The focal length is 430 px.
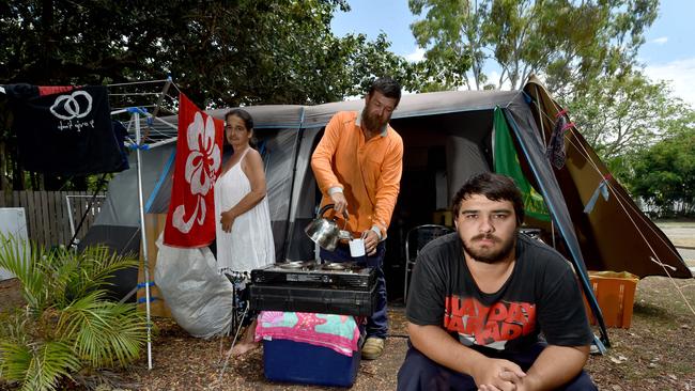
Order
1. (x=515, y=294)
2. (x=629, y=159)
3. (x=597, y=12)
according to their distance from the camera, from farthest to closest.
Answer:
(x=629, y=159)
(x=597, y=12)
(x=515, y=294)

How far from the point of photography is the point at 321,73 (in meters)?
9.33

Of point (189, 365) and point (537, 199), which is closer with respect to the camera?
point (189, 365)

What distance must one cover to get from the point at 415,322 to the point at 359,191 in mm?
1473

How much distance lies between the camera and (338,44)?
31.7 ft

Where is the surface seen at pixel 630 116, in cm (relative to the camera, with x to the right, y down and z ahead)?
(1575, -438, 2408)

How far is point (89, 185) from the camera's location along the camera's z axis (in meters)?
19.4

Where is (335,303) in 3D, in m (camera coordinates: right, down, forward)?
(-0.07, 0.60, 2.40)

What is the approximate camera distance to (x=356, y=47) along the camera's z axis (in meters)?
10.4

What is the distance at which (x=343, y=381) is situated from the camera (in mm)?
2549

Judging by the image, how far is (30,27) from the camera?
7582 millimetres

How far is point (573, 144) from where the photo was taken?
407cm

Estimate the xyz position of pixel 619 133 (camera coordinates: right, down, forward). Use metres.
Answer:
(15.47, -3.56, 24.58)

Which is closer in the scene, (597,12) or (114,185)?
(114,185)

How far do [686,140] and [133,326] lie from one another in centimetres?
2780

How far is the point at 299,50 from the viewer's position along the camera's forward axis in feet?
28.3

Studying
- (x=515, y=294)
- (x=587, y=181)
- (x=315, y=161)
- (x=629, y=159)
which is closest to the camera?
(x=515, y=294)

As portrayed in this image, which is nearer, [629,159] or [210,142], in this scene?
[210,142]

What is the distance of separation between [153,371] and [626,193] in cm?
441

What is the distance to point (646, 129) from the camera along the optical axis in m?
24.6

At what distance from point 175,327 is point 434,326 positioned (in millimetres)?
2893

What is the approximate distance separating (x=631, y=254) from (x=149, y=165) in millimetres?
5202

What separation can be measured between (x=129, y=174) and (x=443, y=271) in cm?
393
